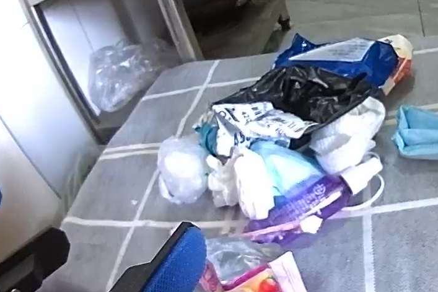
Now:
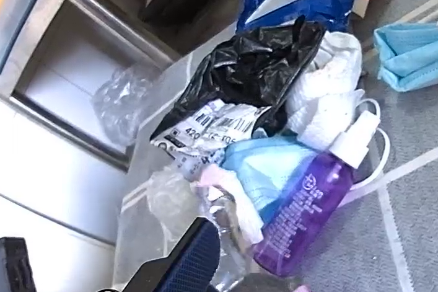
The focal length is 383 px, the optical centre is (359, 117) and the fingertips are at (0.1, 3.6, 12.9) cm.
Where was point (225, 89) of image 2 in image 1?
[283, 98]
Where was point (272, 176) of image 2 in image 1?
[284, 177]
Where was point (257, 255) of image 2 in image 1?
[255, 230]
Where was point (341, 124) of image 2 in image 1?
[354, 159]
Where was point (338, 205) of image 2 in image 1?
[330, 217]
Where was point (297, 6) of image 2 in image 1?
[341, 65]
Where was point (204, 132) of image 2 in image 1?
[259, 119]
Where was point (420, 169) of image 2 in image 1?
[400, 211]
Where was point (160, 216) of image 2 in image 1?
[166, 172]
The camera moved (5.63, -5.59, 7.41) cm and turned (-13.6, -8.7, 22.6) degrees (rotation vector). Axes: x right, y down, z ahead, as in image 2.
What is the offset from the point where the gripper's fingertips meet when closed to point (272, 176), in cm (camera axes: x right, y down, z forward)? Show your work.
Same point in image 1: (284, 177)
Lens distortion: small
Corrected for the turn = (284, 177) rotated by (13.6, 8.7, -22.6) degrees = (353, 100)
Parallax in x = 353 - 272 = 81 px
Pixels from centre = 353 - 359 = -6 px
Depth = (focal length * move right - pixels from centre * move ahead) / parallax = (383 * 5.63 - (-6) * 7.41) / 81 = (2156.29 - (-44.46)) / 81 = 2200.75 / 81 = 27.2 cm
Right of the camera: about -6.4 cm
Down from the camera: about 4.3 cm
Offset = (right, down, depth) - fingertips = (-6.4, 4.3, 27.2) - (0.1, 3.6, 12.9) = (-6.5, 0.7, 14.3) cm
If I closed now, would that point be between the fingertips? no
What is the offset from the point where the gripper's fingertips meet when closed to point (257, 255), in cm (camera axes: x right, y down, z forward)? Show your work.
Same point in image 1: (255, 230)
Lens distortion: significant, but it mostly cancels in the depth
Corrected for the turn = (255, 230) rotated by (13.6, 8.7, -22.6) degrees = (348, 155)
Parallax in y = 155 - 255 = -100 px
Pixels from centre = 155 - 117 = 38 px
Depth = (focal length * move down - pixels from centre * move ahead) / parallax = (383 * (-5.59) - 38 * 7.41) / (-100) = (-2140.97 - 281.58) / (-100) = -2422.55 / (-100) = 24.2 cm
Right of the camera: about -7.0 cm
Down from the camera: about 9.3 cm
Offset = (right, down, depth) - fingertips = (-7.0, 9.3, 24.2) - (0.1, 3.6, 12.9) = (-7.1, 5.7, 11.3) cm
If I closed now, would that point be between the fingertips? no
